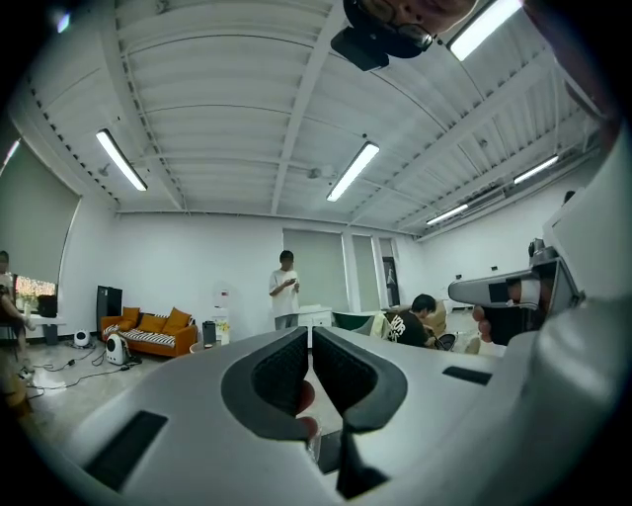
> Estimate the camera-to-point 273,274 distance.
Approx. 1.98m
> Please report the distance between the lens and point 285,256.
Approx. 1.97m
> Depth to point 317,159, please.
Approx. 1.90m
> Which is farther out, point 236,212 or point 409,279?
Point 409,279
